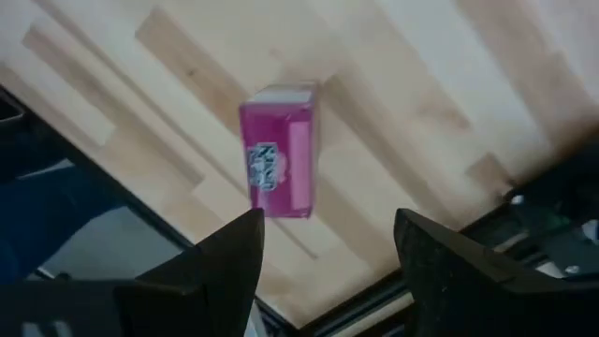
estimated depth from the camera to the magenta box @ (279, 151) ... 18.0 cm
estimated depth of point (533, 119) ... 28.4 cm
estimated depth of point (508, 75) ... 27.0 cm
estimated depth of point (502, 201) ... 31.8 cm
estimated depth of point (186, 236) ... 37.6 cm
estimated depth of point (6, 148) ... 31.7 cm
